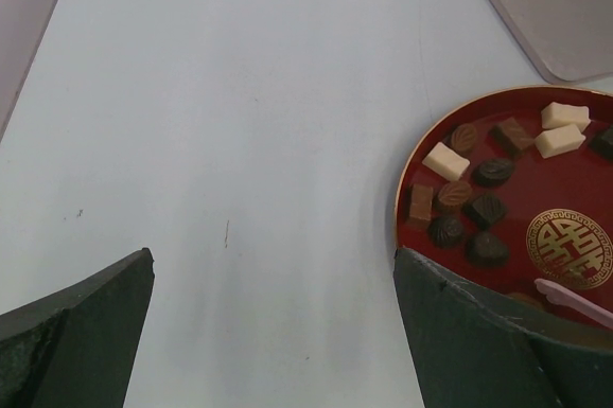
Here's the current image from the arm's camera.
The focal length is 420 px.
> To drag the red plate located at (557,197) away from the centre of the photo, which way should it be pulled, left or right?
right
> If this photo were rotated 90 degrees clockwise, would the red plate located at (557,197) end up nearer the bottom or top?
bottom
